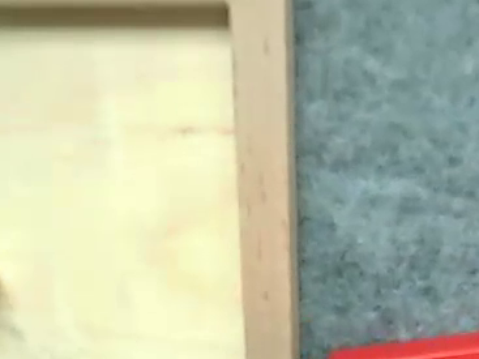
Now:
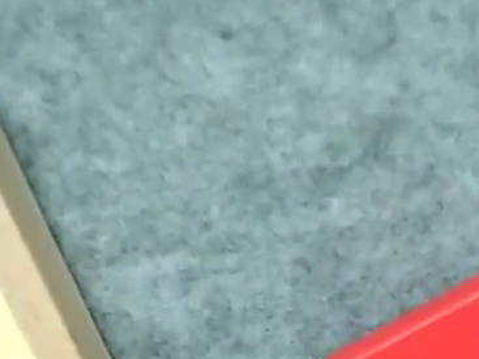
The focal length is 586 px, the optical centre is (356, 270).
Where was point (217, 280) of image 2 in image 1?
[440, 220]
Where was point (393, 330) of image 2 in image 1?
out of view
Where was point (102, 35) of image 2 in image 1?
out of view
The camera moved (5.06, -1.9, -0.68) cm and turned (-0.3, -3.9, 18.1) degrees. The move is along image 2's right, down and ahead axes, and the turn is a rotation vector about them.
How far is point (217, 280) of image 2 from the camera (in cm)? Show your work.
In image 1: (440, 220)
Lens distortion: small
Corrected for the turn = (440, 220) rotated by (0.3, 3.9, -18.1) degrees = (460, 186)
Parallax in x = 460 − 217 = 243 px
Pixels from centre = 460 − 356 = 104 px
Depth = (focal length × move right − pixels from centre × move ahead) ÷ parallax = (586 × 5.06 − 104 × (-0.68)) ÷ 243 = (2965.16 − (-70.72)) ÷ 243 = 3035.88 ÷ 243 = 12.5 cm
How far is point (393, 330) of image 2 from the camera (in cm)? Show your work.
In image 1: out of view, so can't triangulate
Depth by eye ≈ 12.1 cm
